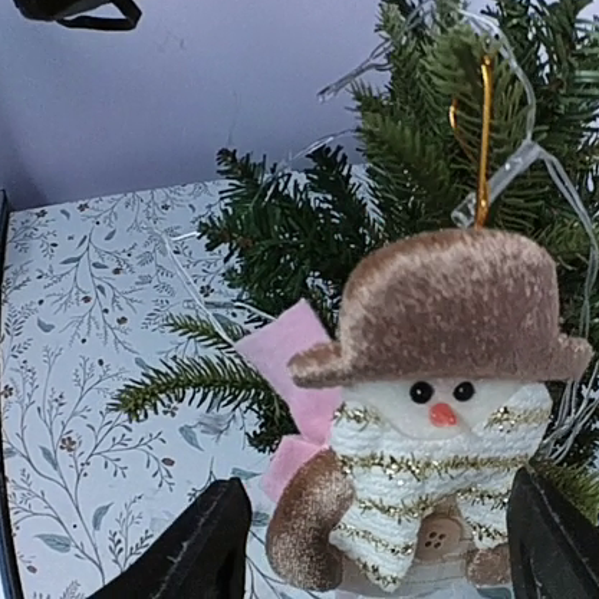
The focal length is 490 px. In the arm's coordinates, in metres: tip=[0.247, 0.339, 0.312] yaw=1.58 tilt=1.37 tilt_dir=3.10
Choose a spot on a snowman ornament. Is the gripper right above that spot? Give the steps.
Snowman ornament: pixel (448, 344)
Where the gripper would land: (366, 523)
Gap right in the picture ≈ 0.008 m
Gap up in the picture ≈ 0.018 m
Picture right, in the arm's axes = (cos(yaw), sin(yaw)) = (cos(1.58), sin(1.58)) = (-0.009, 1.000)
Picture up, in the arm's axes = (-sin(yaw), cos(yaw)) = (-1.000, -0.009)
Move = gap right × picture right + gap up × picture up = 0.008 × (-0.009, 1.000) + 0.018 × (-1.000, -0.009) = (-0.018, 0.008) m
Target = tip + move = (0.247, 0.339) + (-0.018, 0.008) = (0.229, 0.347) m
Length of the move = √((-0.018)² + 0.008²) = 0.01970 m
Lined up (within 0.02 m)? 0.01970 < 0.02, so yes
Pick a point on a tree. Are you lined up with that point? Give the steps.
Tree: pixel (292, 233)
Where the gripper would land: (366, 523)
Gap right in the picture ≈ -0.028 m
Gap up in the picture ≈ 0.122 m
Picture right, in the arm's axes = (cos(yaw), sin(yaw)) = (cos(1.58), sin(1.58)) = (-0.009, 1.000)
Picture up, in the arm's axes = (-sin(yaw), cos(yaw)) = (-1.000, -0.009)
Move = gap right × picture right + gap up × picture up = -0.028 × (-0.009, 1.000) + 0.122 × (-1.000, -0.009) = (-0.122, -0.029) m
Target = tip + move = (0.247, 0.339) + (-0.122, -0.029) = (0.125, 0.310) m
Length of the move = √((-0.122)² + (-0.029)²) = 0.125 m
Lined up (within 0.02 m)? 0.125 ≥ 0.02, so no
